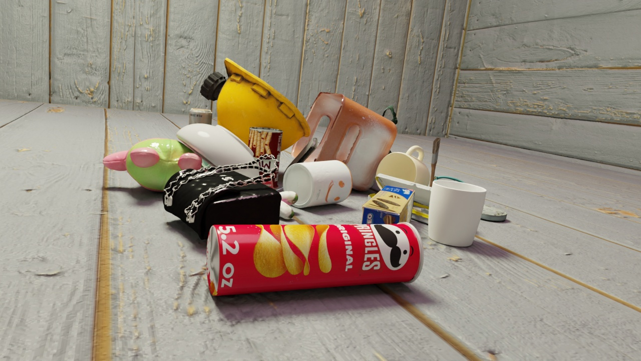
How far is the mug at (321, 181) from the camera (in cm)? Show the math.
Edges: (283, 187), (352, 178)
Physical size ≈ 12.8 cm
Size in the image = √((352 − 283)² + (187 − 178)²) = 70 px
Focal length ≈ 460 px
Distance = focal length × physical size ÷ size in the image = 460 × 12.8 ÷ 70 = 84.1 cm
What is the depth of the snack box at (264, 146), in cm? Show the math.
Edges: (278, 129), (274, 187)
Physical size ≈ 11.8 cm
Size in the image = √((278 − 274)² + (187 − 129)²) = 58 px
Distance = focal length × physical size ÷ size in the image = 460 × 11.8 ÷ 58 = 93.6 cm
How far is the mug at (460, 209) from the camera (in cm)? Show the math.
Edges: (457, 181), (457, 247)
Physical size ≈ 10.5 cm
Size in the image = 247 − 181 = 66 px
Distance = focal length × physical size ÷ size in the image = 460 × 10.5 ÷ 66 = 73.2 cm
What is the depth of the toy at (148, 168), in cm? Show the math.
Edges: (103, 159), (206, 163)
Physical size ≈ 18.9 cm
Size in the image = √((206 − 103)² + (163 − 159)²) = 103 px
Distance = focal length × physical size ÷ size in the image = 460 × 18.9 ÷ 103 = 84.4 cm
